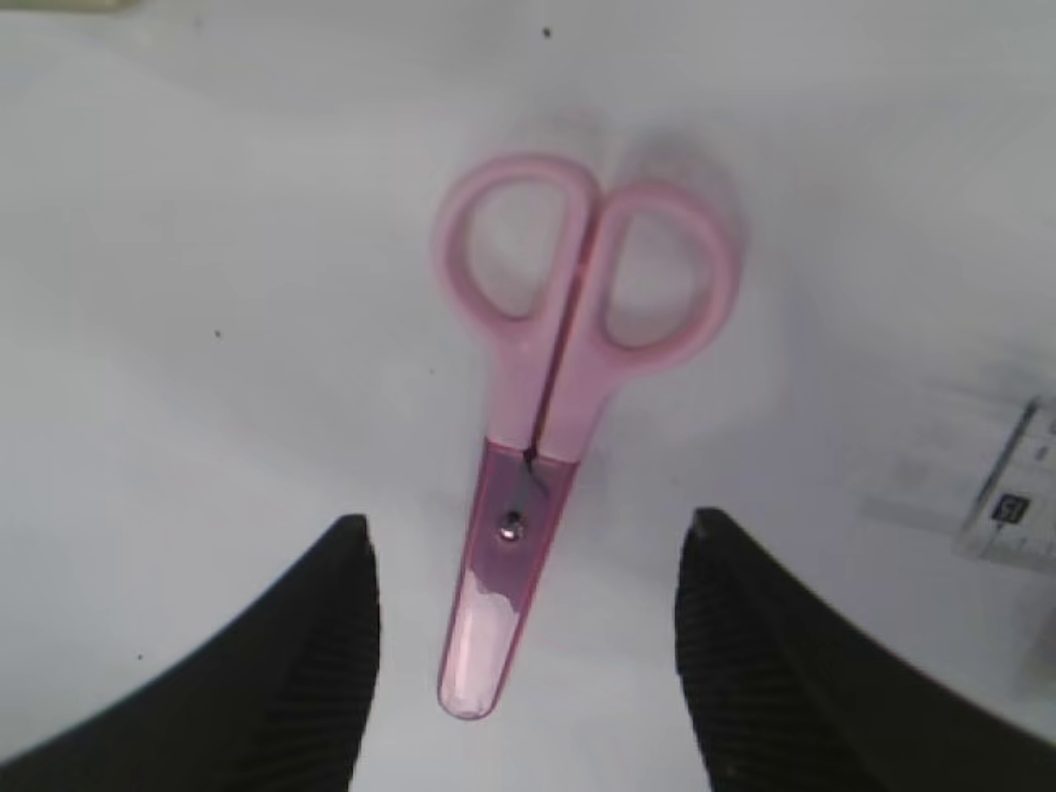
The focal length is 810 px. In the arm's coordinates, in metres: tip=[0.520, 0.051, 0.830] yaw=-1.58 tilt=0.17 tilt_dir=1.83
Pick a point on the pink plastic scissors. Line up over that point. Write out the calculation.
Pink plastic scissors: at (551, 398)
Spot straight below the gripper: (553, 408)
Gap right in the image ≈ 0.000 m
Gap up in the image ≈ 0.002 m
Image right, in the arm's axes = (cos(yaw), sin(yaw)) = (cos(-1.58), sin(-1.58)) = (-0.009, -1.000)
Image up, in the arm's axes = (-sin(yaw), cos(yaw)) = (1.000, -0.009)
Move = gap right × image right + gap up × image up = 0.000 × (-0.009, -1.000) + 0.002 × (1.000, -0.009) = (0.002, 0.000) m
Target = tip + move = (0.520, 0.051) + (0.002, 0.000) = (0.522, 0.051) m
Distance to move = √(0.002² + 0.000²) = 0.002 m
Lined up to begin with (within 0.02 m)? 0.002 < 0.02, so yes
